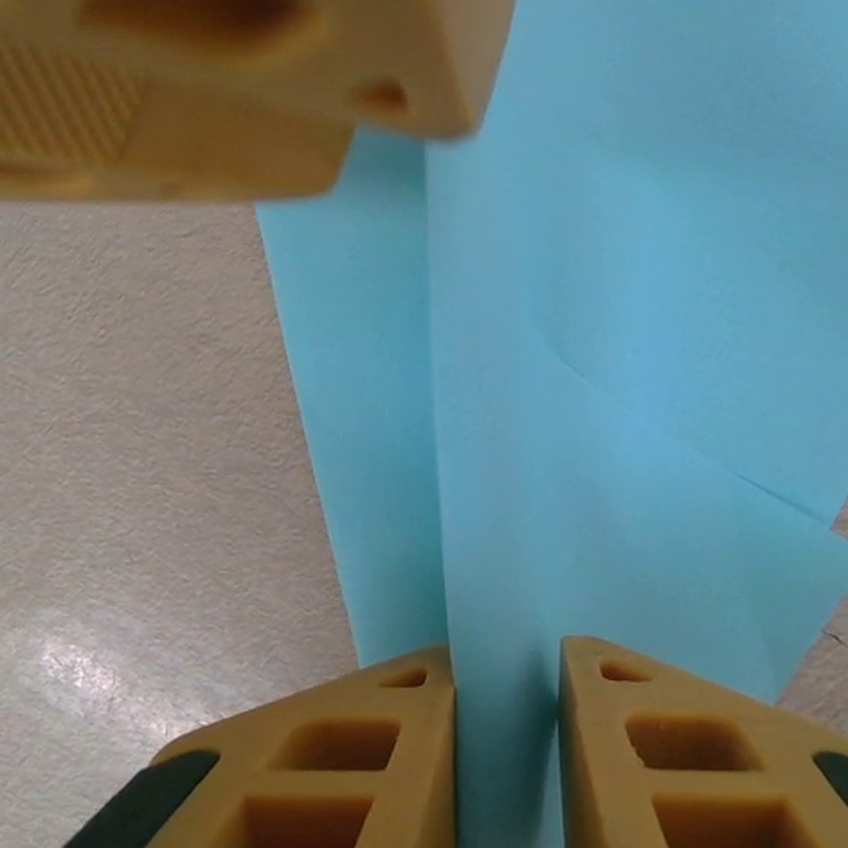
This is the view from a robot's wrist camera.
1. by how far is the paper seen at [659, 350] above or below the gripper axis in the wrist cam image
1.3 inches up
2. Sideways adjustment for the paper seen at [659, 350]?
0.8 inches right
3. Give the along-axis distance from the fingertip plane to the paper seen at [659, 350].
1.2 inches
